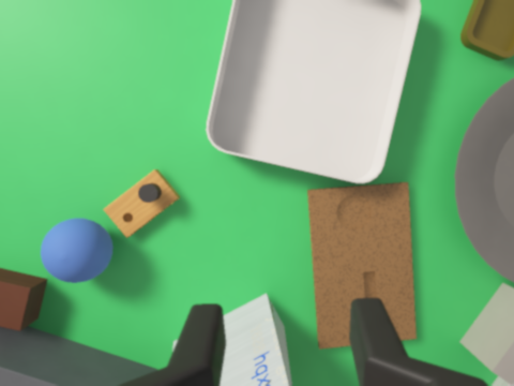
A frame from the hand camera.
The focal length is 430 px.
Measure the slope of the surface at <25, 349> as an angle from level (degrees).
90 degrees.
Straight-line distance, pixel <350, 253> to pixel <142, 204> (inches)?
8.0 inches.
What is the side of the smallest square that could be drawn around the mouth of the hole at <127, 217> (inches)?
0.4 inches.
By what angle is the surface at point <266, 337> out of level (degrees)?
76 degrees.
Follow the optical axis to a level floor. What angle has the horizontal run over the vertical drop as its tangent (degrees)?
4 degrees.
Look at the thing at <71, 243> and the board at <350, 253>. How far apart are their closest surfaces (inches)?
7.2 inches.
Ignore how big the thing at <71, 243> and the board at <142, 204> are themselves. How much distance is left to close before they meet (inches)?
0.4 inches.
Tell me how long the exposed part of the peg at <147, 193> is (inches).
0.6 inches.
